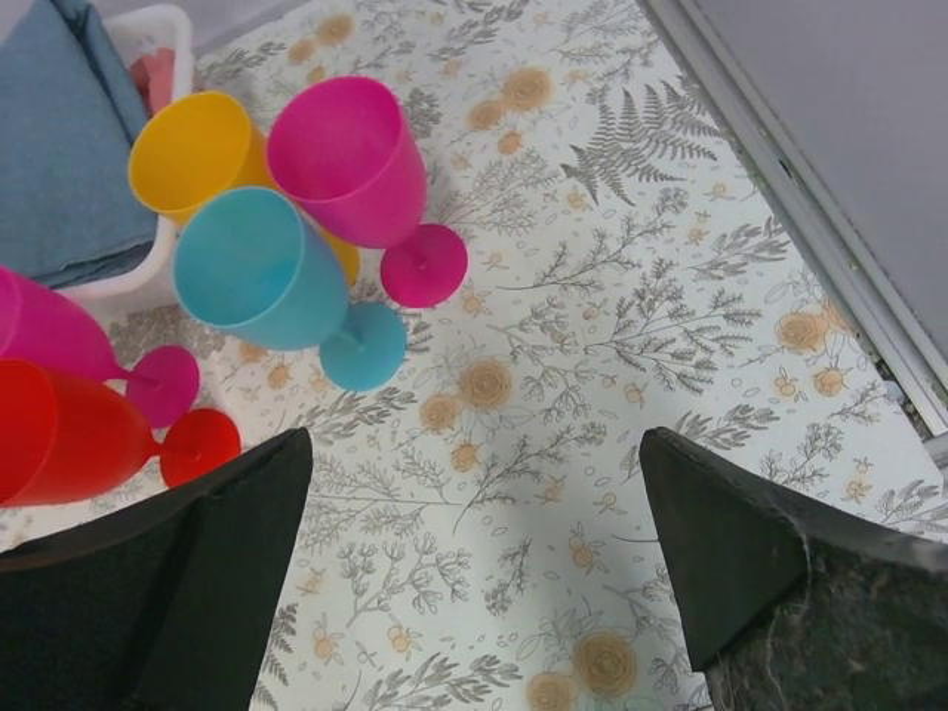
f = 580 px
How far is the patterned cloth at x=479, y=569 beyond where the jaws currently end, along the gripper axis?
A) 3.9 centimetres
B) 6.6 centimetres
B
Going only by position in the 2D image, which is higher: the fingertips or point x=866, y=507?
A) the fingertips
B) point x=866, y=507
A
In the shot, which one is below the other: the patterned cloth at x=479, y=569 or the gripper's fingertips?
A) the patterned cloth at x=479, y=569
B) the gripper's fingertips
A
